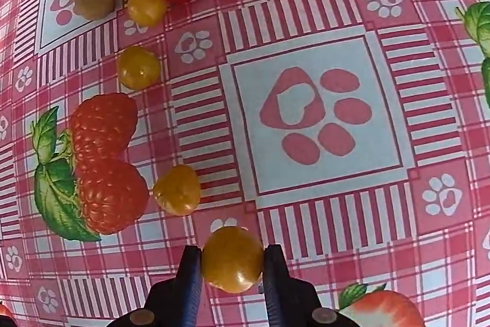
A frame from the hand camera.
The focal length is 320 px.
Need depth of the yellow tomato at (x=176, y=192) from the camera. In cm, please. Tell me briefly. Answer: Depth: 13.3 cm.
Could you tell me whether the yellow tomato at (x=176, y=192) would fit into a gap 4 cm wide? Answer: Yes.
